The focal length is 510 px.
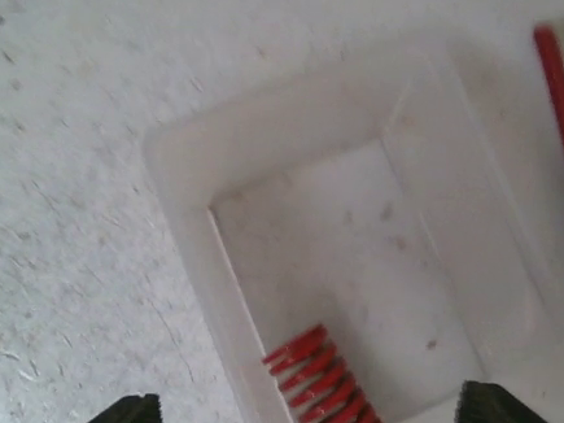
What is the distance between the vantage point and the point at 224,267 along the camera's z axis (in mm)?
227

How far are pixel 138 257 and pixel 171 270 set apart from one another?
0.054ft

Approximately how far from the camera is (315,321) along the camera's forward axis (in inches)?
8.77

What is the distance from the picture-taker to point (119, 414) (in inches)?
3.08

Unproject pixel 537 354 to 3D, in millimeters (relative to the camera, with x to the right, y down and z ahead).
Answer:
(116, 65, 221)

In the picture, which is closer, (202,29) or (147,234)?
(147,234)

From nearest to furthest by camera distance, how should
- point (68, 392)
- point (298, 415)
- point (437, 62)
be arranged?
1. point (298, 415)
2. point (68, 392)
3. point (437, 62)

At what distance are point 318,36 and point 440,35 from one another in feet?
0.199

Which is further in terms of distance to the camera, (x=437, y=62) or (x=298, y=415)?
(x=437, y=62)

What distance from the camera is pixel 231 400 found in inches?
8.48

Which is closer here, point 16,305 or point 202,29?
point 16,305

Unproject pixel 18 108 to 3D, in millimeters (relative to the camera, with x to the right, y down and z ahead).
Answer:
(-124, -48, 242)

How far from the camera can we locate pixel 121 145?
238mm

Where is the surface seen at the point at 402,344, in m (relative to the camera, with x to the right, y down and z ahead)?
(0.054, 0.059, 0.221)

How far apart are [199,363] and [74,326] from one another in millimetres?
57

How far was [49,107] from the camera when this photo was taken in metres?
0.242

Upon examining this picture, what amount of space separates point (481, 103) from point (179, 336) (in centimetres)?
18.0

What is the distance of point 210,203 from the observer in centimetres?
23.3

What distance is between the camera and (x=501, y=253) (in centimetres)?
23.0

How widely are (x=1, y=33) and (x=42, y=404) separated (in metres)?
0.175

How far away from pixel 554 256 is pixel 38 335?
0.778 feet

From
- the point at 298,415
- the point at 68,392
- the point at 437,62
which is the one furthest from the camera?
the point at 437,62

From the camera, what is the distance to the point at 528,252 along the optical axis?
23.0 centimetres
